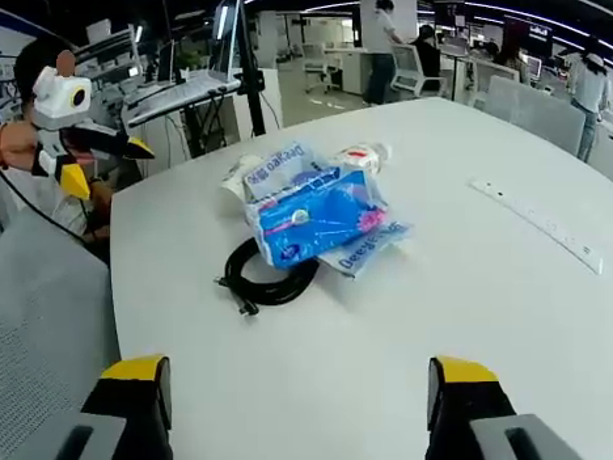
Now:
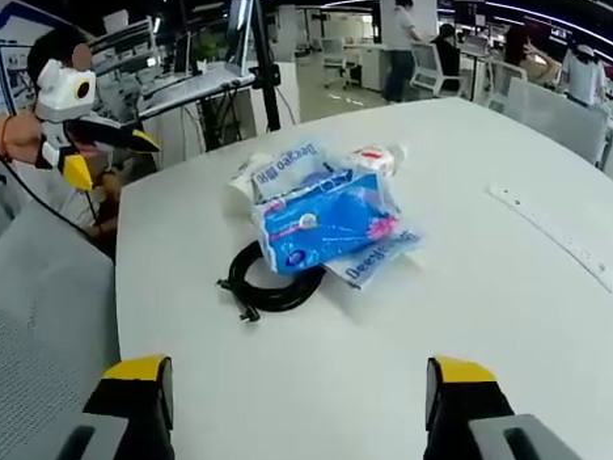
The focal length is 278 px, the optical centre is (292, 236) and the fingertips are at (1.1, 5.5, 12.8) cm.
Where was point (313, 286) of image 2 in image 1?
[308, 278]
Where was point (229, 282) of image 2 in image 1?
[226, 279]
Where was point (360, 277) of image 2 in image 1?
[353, 266]
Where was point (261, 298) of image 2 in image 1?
[257, 292]
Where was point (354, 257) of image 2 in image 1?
[346, 249]
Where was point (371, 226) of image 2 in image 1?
[360, 218]
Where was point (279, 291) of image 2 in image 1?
[275, 285]
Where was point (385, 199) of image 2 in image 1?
[372, 194]
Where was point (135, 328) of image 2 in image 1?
[133, 328]
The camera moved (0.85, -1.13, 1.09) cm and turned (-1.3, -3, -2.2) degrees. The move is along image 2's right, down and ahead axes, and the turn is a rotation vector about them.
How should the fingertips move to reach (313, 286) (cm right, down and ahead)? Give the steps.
Match in image 1: (308, 278)
Lens distortion: small
Without the rotation = (308, 278) rotated by (1.3, 3, 2.2) degrees = (321, 273)
Parallax in y = 273 − 286 = -13 px
Pixels from centre = 273 − 236 = 37 px
Depth = (focal length × move down − pixels from centre × move ahead) ÷ parallax = (278 × (-1.13) − 37 × 1.09) ÷ (-13) = (-314.14 − 40.33) ÷ (-13) = -354.47 ÷ (-13) = 27.3 cm
Right of the camera = (x − centre x) × depth ÷ focal length = (313 − 292) × 27.3 ÷ 278 = 2.1 cm
Down from the camera = (y − centre y) × depth ÷ focal length = (286 − 236) × 27.3 ÷ 278 = 4.9 cm
From the fingertips = (right, down, depth) − fingertips = (2.1, 4.9, 27.3) − (1.1, 5.5, 12.8) = (1.0, -0.6, 14.5) cm
Would the fingertips close on that exact spot? no
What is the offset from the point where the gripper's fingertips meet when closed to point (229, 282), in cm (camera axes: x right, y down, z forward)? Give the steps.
Match in image 1: (226, 279)
Lens distortion: small
Without the rotation = (226, 279) rotated by (1.3, 3, 2.2) degrees = (240, 270)
Parallax in y = 270 − 282 = -12 px
Pixels from centre = 270 − 236 = 34 px
Depth = (focal length × move down − pixels from centre × move ahead) ÷ parallax = (278 × (-1.13) − 34 × 1.09) ÷ (-12) = (-314.14 − 37.06) ÷ (-12) = -351.2 ÷ (-12) = 29.3 cm
Right of the camera ≈ -6.8 cm
Down from the camera ≈ 4.9 cm
From the fingertips = (right, down, depth) − fingertips = (-6.8, 4.9, 29.3) − (1.1, 5.5, 12.8) = (-7.9, -0.6, 16.5) cm
Would the fingertips close on that exact spot? no
